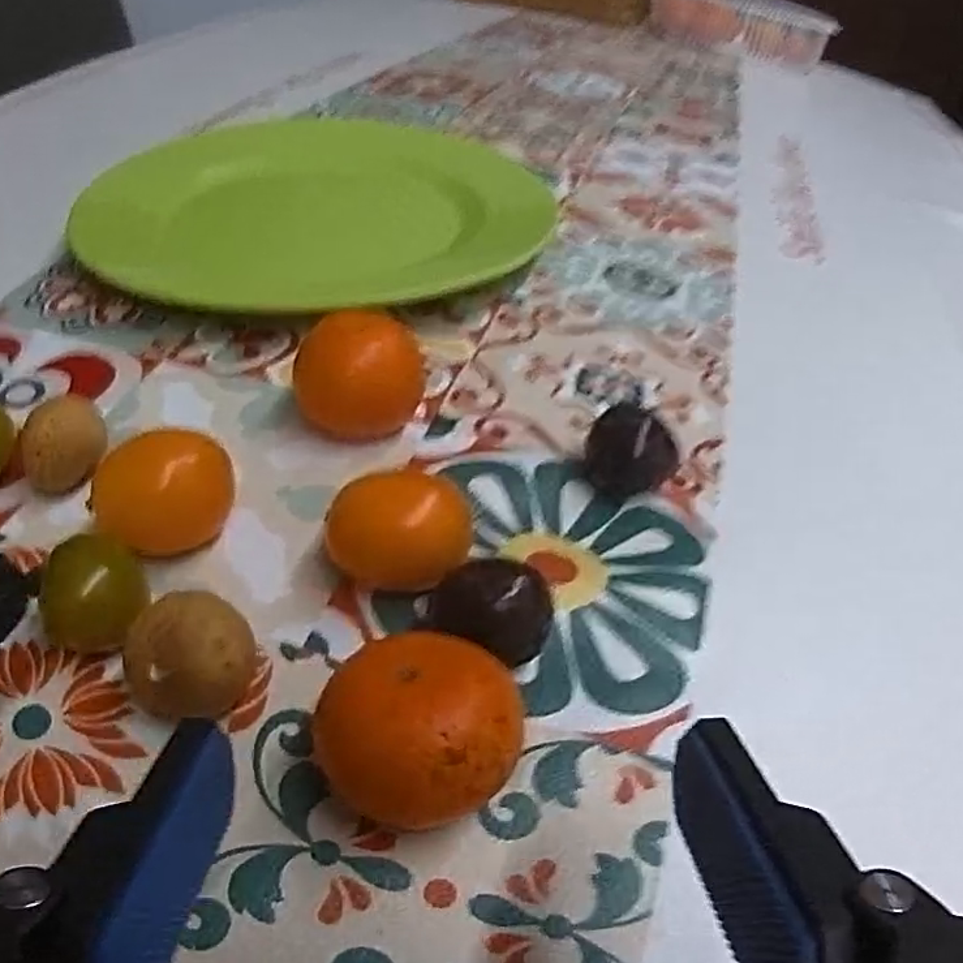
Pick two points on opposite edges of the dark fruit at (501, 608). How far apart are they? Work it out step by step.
Physical size ≈ 2.6 cm
Edge pixels: (443, 580), (549, 631)
Apparent size = √((549 − 443)² + (631 − 580)²) = 118 px
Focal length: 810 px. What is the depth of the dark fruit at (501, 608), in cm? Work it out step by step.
Distance from the camera = focal length × physical size ÷ apparent size = 810 × 2.6 ÷ 118 = 17.8 cm
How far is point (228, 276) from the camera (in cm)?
30.1
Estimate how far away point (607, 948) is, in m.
0.141
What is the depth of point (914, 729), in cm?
18.2
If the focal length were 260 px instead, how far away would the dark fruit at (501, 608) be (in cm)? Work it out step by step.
Distance from the camera = focal length × physical size ÷ apparent size = 260 × 2.6 ÷ 118 = 5.7 cm
